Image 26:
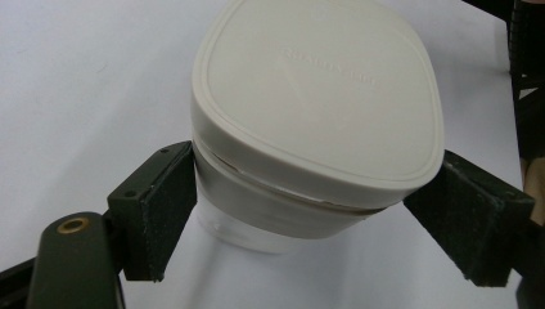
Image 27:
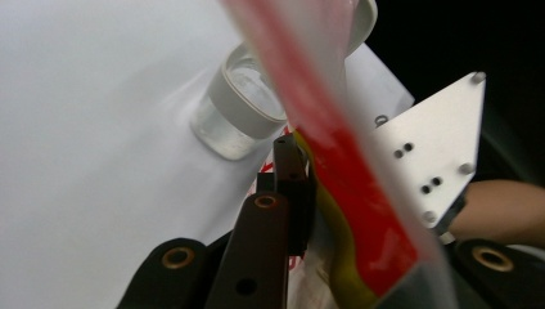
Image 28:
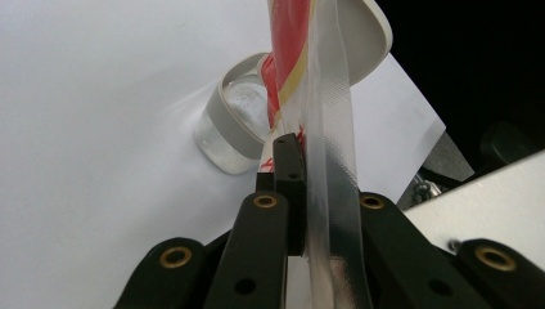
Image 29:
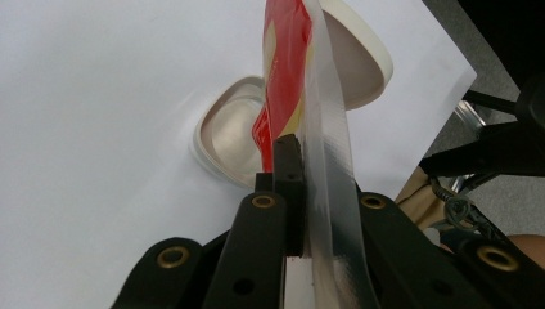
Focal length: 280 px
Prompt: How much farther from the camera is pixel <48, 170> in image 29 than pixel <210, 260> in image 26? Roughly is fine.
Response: 83 millimetres.

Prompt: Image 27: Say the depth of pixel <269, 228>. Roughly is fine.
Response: 64 millimetres.

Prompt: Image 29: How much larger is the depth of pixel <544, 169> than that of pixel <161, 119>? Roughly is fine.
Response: 128 millimetres.

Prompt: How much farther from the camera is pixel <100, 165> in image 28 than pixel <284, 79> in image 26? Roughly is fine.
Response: 175 millimetres.

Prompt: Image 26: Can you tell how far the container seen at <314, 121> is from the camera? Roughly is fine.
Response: 69 millimetres.

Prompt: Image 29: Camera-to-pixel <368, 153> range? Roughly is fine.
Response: 355 millimetres.

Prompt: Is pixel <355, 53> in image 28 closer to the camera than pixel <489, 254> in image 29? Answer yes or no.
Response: No.

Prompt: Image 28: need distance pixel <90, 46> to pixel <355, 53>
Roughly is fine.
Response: 252 millimetres.

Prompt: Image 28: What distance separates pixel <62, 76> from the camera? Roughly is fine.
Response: 255 millimetres.

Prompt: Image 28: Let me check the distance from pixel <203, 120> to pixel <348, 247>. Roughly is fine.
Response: 218 millimetres.

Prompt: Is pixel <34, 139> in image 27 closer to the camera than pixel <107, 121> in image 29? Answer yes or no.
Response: Yes.

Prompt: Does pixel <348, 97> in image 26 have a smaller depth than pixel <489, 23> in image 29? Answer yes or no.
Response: Yes.

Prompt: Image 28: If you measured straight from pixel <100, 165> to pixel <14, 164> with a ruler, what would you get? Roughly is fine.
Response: 59 millimetres.

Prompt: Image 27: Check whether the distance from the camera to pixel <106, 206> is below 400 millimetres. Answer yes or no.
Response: Yes.

